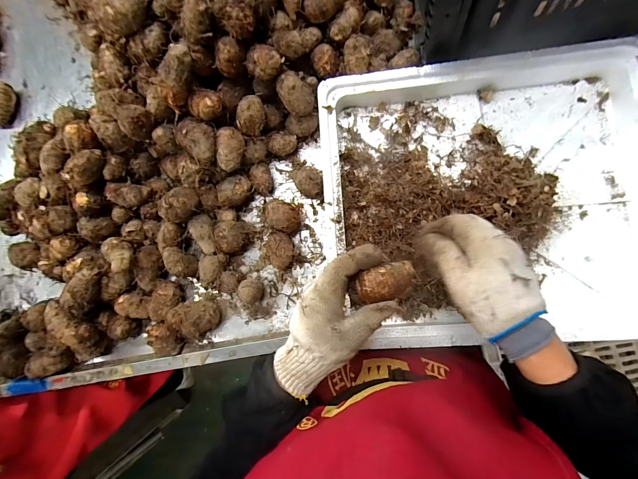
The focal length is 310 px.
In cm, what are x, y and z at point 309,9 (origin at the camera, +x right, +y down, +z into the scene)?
(-1.3, -31.4, 41.8)

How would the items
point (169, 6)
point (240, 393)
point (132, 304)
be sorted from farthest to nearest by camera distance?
point (132, 304)
point (169, 6)
point (240, 393)

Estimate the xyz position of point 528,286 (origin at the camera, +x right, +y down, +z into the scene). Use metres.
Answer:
(0.185, 0.042, 0.270)

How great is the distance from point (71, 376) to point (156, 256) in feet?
0.775

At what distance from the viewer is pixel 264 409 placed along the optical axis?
0.950 feet

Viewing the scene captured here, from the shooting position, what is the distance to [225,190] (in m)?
0.469

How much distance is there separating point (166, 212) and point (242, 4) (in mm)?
290

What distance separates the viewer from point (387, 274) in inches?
11.33

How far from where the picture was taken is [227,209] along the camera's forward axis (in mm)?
484

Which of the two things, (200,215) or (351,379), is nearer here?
(351,379)

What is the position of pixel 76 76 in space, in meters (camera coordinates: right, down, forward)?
(-0.448, -0.299, 0.565)

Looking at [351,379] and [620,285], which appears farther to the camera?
[620,285]

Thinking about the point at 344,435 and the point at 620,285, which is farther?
the point at 620,285

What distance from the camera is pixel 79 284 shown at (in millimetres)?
446

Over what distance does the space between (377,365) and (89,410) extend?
56.0cm

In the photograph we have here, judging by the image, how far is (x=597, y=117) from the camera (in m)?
0.438

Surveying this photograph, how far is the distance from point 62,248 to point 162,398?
0.945m

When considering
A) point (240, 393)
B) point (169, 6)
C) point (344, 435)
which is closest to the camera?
point (344, 435)

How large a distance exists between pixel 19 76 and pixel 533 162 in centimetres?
90.2

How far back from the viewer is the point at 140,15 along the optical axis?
401 mm

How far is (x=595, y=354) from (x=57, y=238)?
1005 millimetres

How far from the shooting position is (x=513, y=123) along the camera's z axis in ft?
1.466

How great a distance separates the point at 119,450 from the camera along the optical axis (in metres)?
1.001
